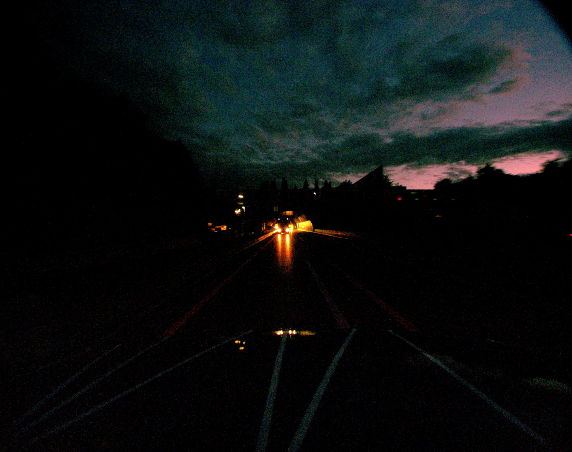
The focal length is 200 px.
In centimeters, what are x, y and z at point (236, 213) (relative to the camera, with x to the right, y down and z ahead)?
(-1205, -350, 4745)

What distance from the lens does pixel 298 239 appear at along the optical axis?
78.5 ft

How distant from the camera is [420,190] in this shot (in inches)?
1575

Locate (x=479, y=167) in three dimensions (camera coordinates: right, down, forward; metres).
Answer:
(46.03, -14.47, 48.10)

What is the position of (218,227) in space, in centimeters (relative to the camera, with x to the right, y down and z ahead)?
(-706, -8, 2065)

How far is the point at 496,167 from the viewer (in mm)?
46462

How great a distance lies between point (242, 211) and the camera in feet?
148

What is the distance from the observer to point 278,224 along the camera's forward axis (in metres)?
45.3

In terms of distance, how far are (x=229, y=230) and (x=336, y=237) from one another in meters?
14.0

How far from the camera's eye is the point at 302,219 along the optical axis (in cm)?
6858

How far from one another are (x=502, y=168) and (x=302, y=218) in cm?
5051

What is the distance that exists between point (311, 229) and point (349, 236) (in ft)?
105

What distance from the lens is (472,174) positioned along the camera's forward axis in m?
48.6

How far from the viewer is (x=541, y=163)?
36.2m

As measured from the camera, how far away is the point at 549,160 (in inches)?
1528
